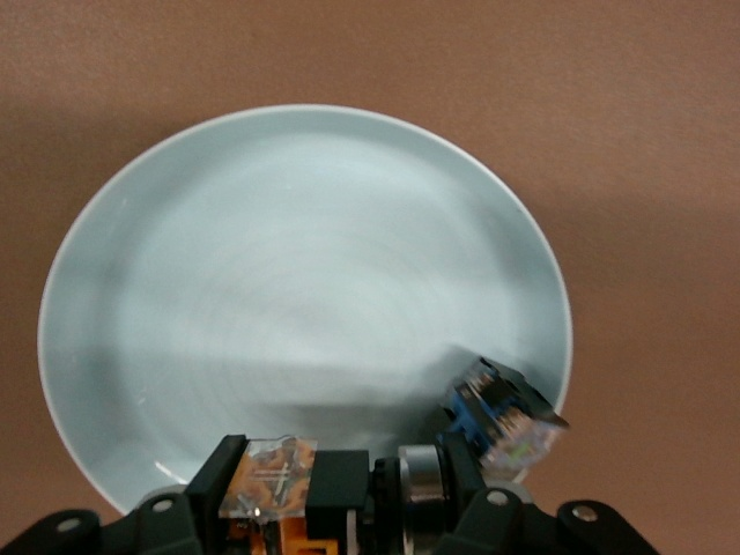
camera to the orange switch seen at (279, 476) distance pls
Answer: Along the camera's viewing axis, the orange switch seen at (279, 476) is 132 millimeters out.
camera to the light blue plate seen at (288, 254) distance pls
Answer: Along the camera's viewing axis, the light blue plate seen at (288, 254) is 162 millimeters out.
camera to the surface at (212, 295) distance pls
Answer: Along the camera's viewing axis, the surface at (212, 295) is 165 millimeters out.
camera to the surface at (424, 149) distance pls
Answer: Along the camera's viewing axis, the surface at (424, 149) is 146 millimeters out.
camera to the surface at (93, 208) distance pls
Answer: Along the camera's viewing axis, the surface at (93, 208) is 143 millimeters out.
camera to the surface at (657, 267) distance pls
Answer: Along the camera's viewing axis, the surface at (657, 267) is 175 millimeters out.
